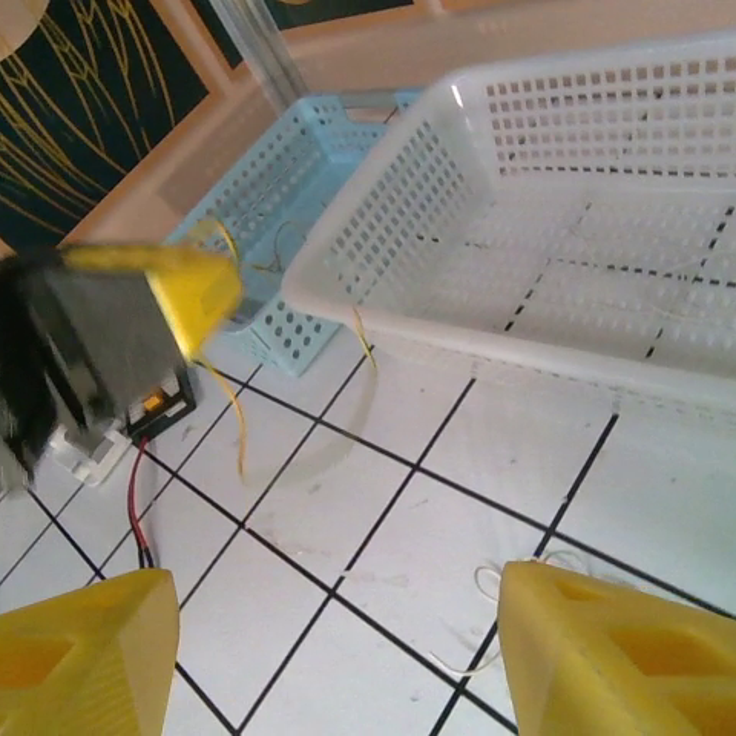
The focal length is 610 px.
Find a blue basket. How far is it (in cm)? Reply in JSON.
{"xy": [269, 200], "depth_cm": 67.7}
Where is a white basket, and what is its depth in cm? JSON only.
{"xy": [586, 218], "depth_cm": 47.2}
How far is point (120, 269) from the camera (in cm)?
21.1
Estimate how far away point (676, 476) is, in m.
0.333
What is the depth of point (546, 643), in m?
0.074
